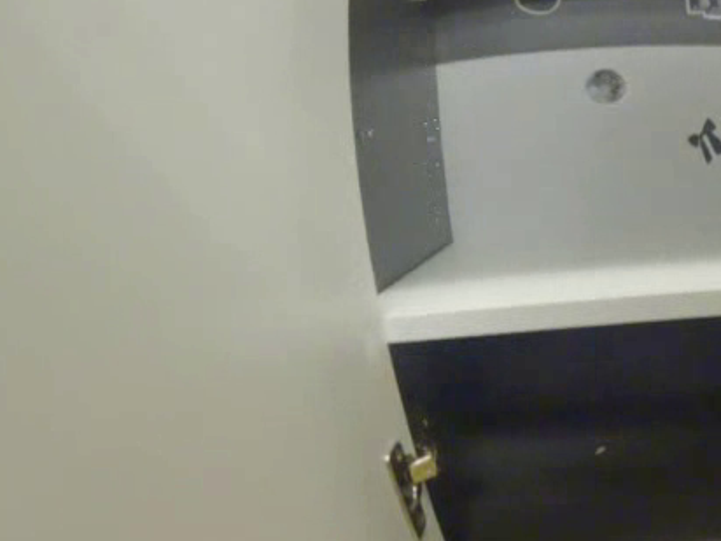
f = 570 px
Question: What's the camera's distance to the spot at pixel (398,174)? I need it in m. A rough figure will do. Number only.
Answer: 0.37

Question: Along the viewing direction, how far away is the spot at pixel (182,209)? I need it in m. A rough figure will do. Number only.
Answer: 0.16

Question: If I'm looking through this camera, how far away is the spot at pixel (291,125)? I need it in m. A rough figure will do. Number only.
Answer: 0.23

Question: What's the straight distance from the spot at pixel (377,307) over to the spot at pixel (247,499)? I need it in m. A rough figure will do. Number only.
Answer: 0.14

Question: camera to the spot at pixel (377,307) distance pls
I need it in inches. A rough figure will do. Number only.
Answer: 11

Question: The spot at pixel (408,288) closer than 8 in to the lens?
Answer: No.

